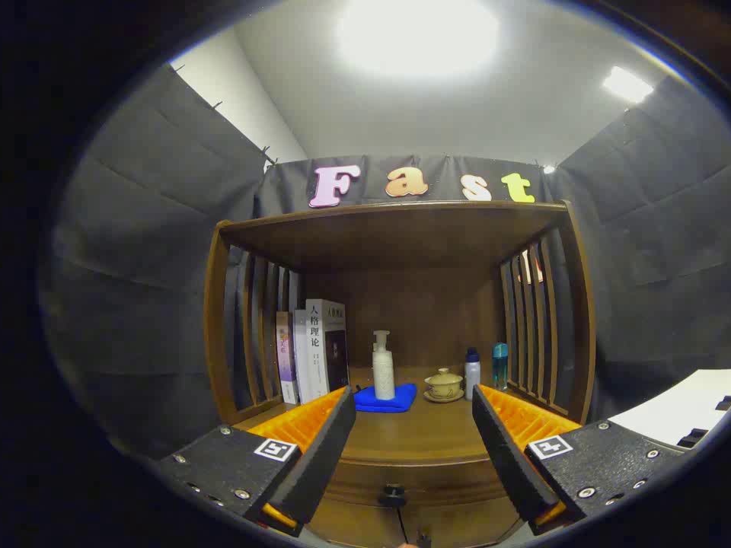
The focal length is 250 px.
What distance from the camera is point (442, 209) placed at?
0.299m

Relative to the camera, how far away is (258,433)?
82mm

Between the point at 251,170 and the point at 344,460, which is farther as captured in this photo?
the point at 251,170

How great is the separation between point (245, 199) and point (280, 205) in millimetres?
209

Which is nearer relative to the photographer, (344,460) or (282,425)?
(282,425)

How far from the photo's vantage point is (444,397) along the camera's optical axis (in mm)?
446

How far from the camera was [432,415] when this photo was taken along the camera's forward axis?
39.0 cm

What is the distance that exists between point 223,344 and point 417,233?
37.1 centimetres

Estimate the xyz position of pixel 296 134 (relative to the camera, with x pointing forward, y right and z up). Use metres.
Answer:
(2.171, -0.806, 1.670)

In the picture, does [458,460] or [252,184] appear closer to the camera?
[458,460]

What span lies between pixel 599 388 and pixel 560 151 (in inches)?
101.18

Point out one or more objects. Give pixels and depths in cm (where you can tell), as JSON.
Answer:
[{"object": "brown wooden cabinet", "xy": [404, 228], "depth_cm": 36.5}, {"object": "small dark knob", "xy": [394, 495]}, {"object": "saucer", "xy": [434, 399], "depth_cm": 45.0}, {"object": "teal bottle", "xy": [499, 365], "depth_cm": 46.2}, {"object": "folded blue cloth", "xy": [387, 398], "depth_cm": 47.1}, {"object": "white pump bottle", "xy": [383, 367], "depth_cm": 49.2}]

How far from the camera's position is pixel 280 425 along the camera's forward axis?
9.3 cm

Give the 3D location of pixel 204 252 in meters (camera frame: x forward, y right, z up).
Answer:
(0.915, -0.709, 0.113)

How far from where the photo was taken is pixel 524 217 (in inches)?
11.53

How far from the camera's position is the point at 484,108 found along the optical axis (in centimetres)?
153.9

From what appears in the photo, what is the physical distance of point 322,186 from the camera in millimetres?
1256

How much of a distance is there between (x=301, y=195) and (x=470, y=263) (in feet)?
3.353
